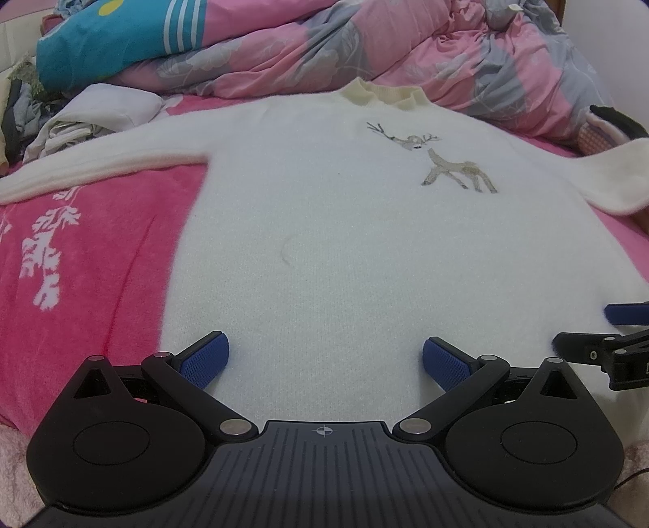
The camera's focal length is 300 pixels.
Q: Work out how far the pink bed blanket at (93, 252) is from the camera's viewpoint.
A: I'd say 0.178 metres.
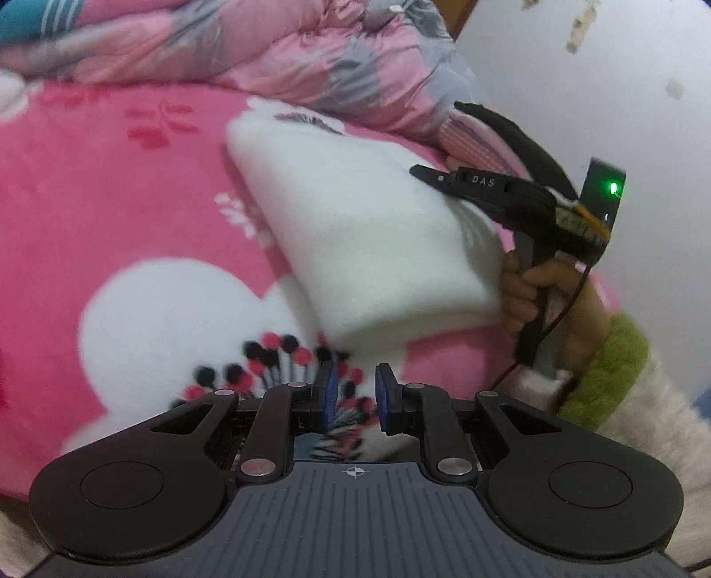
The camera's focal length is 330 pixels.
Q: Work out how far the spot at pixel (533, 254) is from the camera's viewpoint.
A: I'd say 0.239 metres.
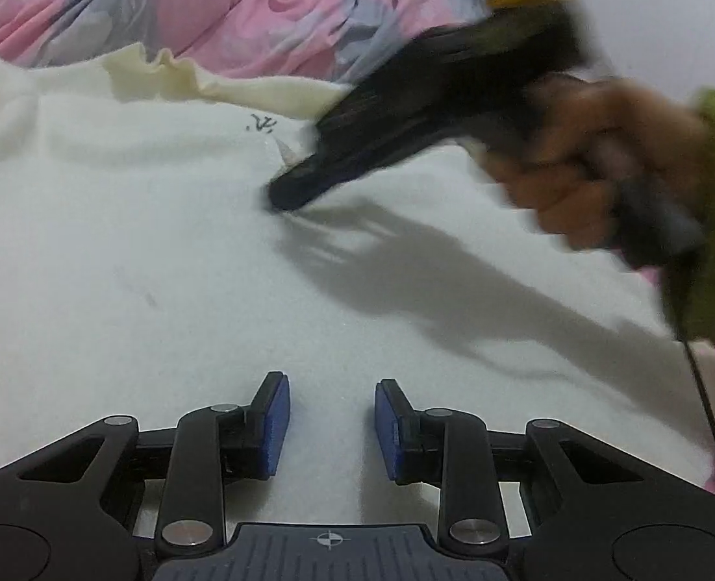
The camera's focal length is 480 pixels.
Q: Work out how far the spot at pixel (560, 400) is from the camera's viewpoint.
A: I'd say 0.198 metres.
